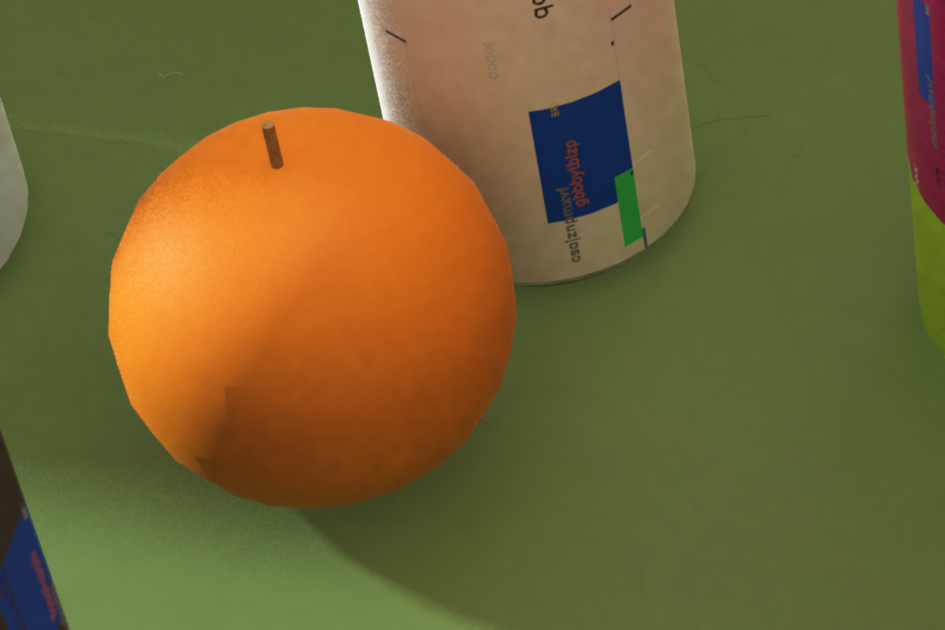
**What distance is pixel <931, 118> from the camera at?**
About 619mm.

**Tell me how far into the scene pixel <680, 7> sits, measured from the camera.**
About 765mm.

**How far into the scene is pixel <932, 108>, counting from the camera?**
About 616mm.

